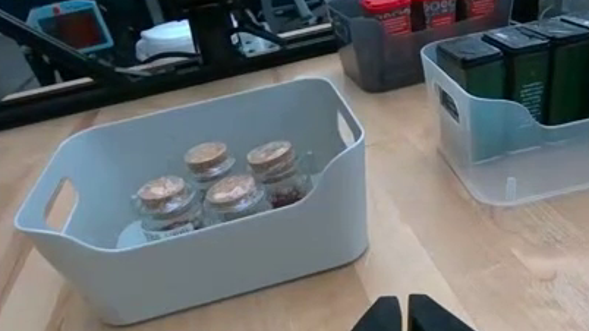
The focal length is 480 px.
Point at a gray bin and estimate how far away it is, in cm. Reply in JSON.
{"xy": [221, 265], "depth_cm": 27.1}
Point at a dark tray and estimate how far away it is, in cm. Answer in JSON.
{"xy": [383, 62], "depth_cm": 51.3}
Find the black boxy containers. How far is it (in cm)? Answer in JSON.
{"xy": [573, 62], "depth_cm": 34.0}
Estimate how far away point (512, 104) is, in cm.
27.6
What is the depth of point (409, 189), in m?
0.36
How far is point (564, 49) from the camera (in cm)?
33.3
